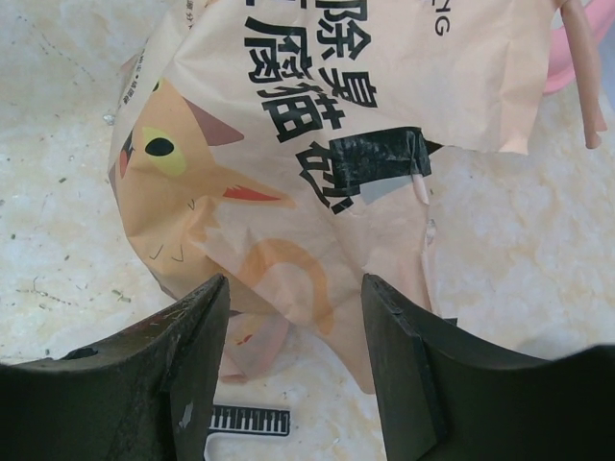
Query: How far must the jaws travel forward to reach the level of the cat-print litter bag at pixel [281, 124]? Reply in plain English.
Result: The approach-axis offset between the TCP and the cat-print litter bag is 3.3 cm.
Query: In the left-right direction, how far is the cat-print litter bag from the fingers? Reply in plain English.
Result: Seen from the wrist camera, the cat-print litter bag is offset from the fingertips by 0.5 cm to the left.
